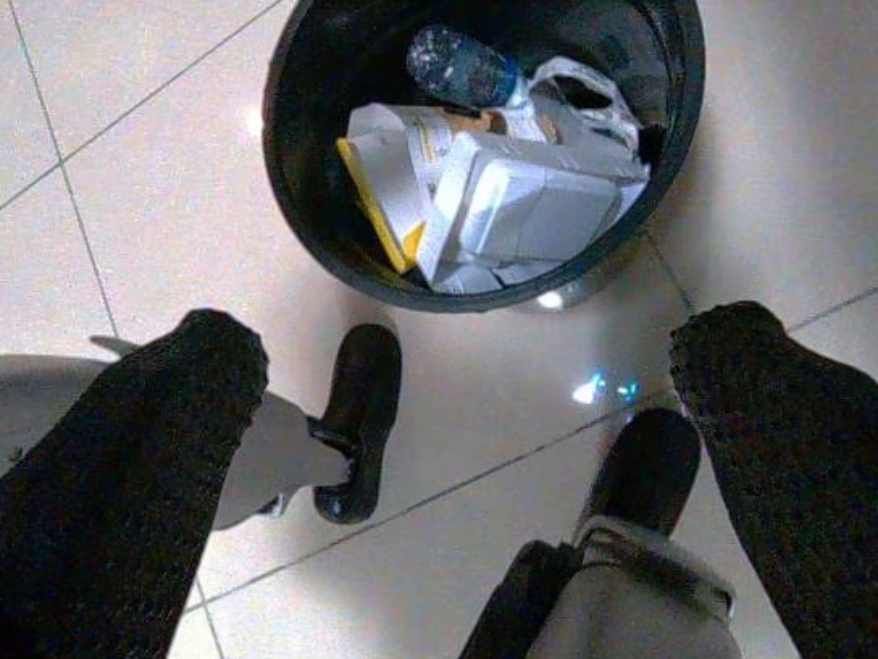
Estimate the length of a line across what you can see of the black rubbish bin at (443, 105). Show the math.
True size ≈ 24.4 cm
Edges: (265, 105), (699, 105)
Size in the image = 699 − 265 = 434 px
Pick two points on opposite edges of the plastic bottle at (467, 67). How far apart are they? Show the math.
True size ≈ 4.5 cm
Edges: (450, 103), (480, 43)
Size in the image = √((480 − 450)² + (103 − 43)²) = 67 px
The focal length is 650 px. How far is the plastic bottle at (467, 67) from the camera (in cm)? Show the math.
Depth = focal length × true size / size in the image = 650 × 4.5 / 67 = 43.7 cm
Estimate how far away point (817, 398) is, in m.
0.073
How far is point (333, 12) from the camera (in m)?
0.406
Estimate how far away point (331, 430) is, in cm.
56.7
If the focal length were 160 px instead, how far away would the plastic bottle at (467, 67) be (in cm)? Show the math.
Depth = focal length × true size / size in the image = 160 × 4.5 / 67 = 10.7 cm
